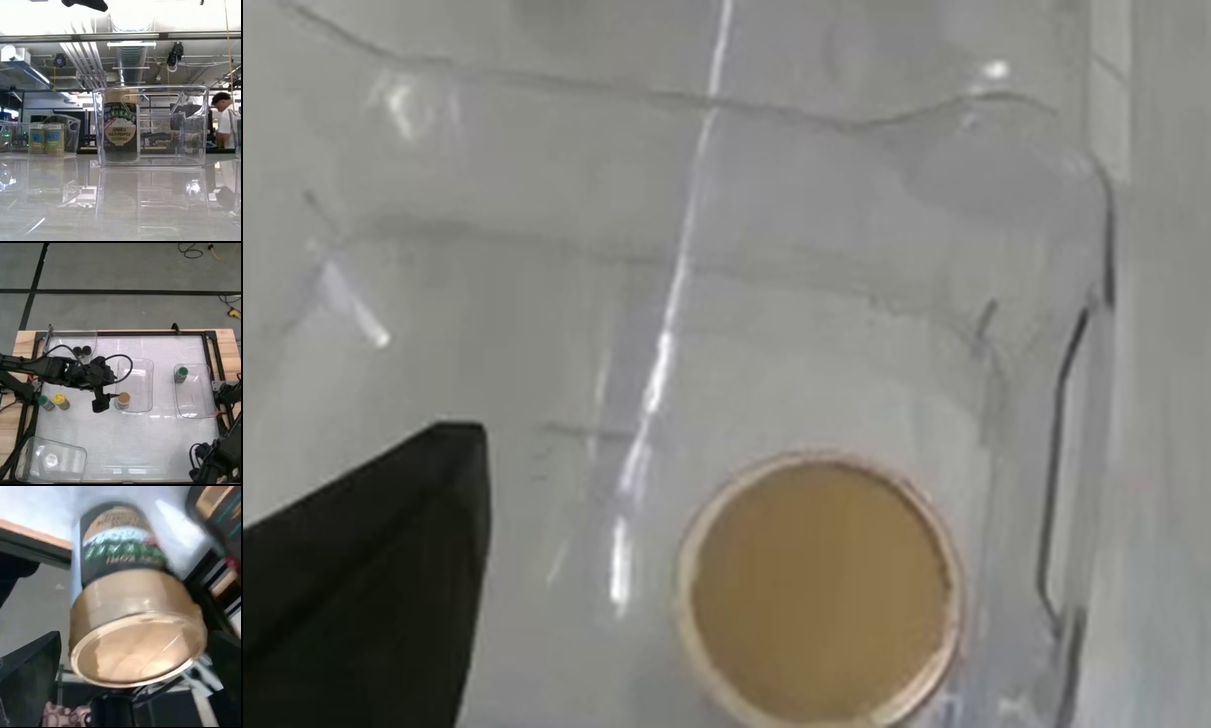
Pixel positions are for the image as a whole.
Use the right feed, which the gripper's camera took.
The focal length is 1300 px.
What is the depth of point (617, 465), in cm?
39.0
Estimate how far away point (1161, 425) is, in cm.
38.8
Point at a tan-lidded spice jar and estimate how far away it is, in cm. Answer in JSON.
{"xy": [820, 593], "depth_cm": 25.9}
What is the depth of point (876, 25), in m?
0.46
